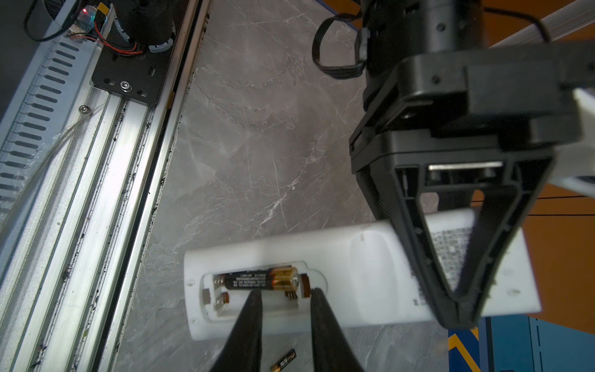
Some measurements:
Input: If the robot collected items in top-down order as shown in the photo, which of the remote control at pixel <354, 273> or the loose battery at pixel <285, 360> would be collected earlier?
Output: the remote control
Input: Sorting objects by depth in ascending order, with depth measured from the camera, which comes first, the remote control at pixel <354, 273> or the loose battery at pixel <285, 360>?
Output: the remote control
